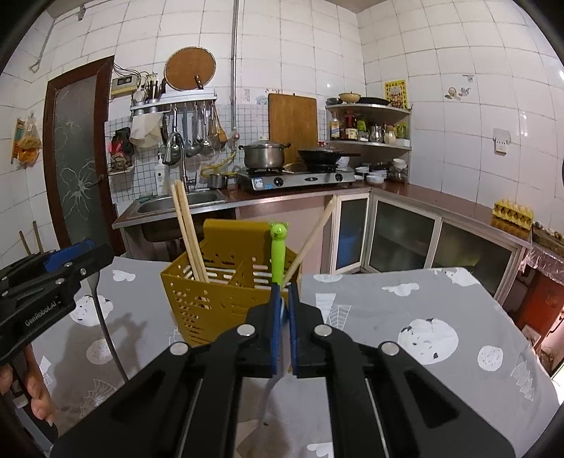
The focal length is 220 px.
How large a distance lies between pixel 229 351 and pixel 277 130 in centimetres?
168.3

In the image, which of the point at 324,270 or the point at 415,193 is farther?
the point at 324,270

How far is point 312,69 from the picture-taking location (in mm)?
1486

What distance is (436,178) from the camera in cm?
138.4

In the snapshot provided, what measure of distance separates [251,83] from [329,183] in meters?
0.96

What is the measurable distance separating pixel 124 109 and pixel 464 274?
1882 millimetres

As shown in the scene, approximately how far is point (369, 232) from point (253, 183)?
89.2 cm

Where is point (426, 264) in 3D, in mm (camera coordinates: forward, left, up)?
(1061, -842, -192)

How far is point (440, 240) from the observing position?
979mm

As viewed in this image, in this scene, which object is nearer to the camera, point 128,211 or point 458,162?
point 128,211

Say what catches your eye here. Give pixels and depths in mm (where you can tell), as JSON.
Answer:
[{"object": "blue spoon", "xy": [281, 310]}, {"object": "desk", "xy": [370, 310], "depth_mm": 323}, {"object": "yellow caddy", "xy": [226, 299], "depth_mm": 204}]

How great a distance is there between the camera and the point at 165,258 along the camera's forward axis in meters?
1.48

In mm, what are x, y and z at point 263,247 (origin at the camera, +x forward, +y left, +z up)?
(262, 23, -20)

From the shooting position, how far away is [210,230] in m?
0.27

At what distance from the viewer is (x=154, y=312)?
0.31m

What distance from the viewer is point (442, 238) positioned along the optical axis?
3.169ft

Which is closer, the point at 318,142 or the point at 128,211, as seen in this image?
the point at 128,211

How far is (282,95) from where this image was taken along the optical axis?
1.46 metres
